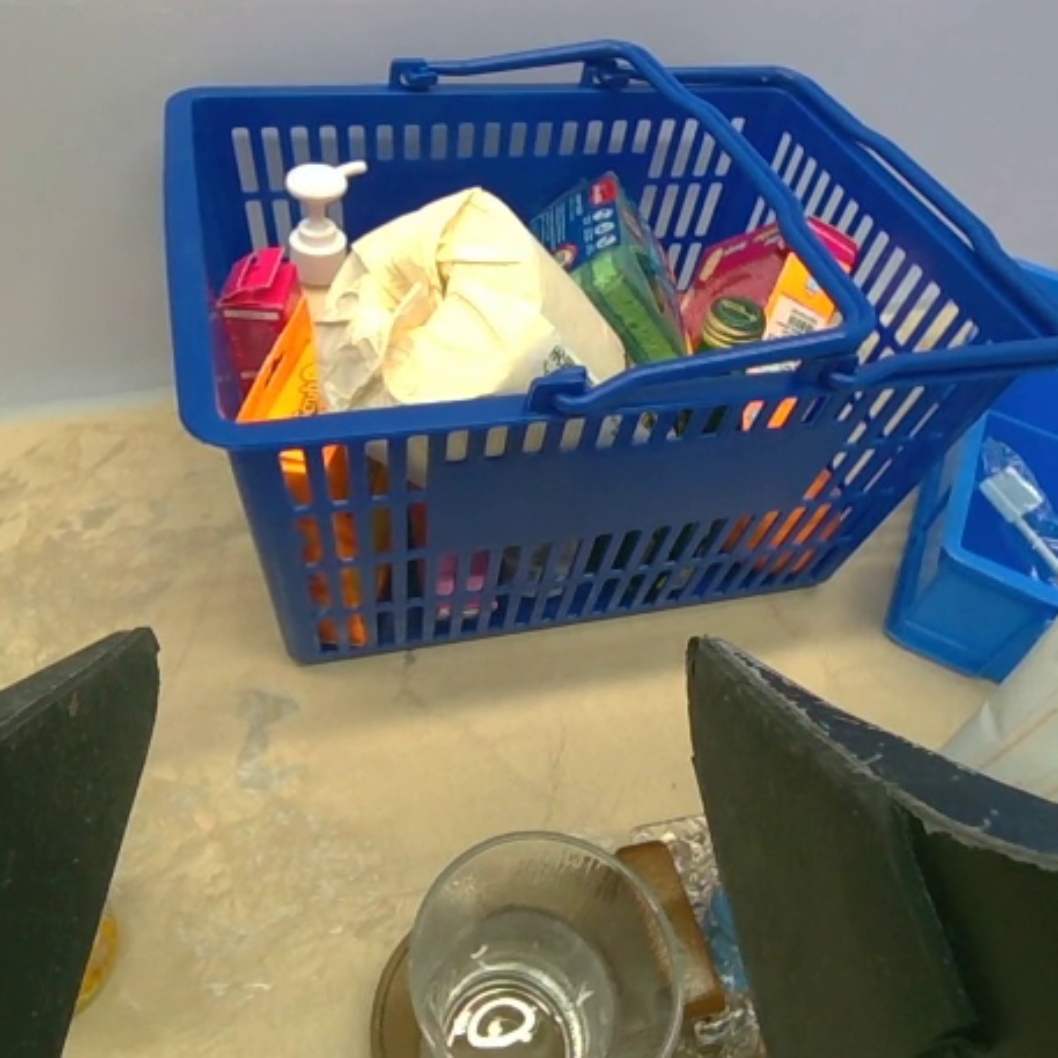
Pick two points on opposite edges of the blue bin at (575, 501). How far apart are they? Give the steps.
Real span ≈ 32.9 cm
Edge pixels: (584, 44), (662, 606)
Apparent span = √((662 − 584)² + (606 − 44)²) = 567 px
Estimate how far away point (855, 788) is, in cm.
8.7
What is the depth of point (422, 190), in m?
0.549
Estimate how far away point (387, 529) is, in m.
0.404
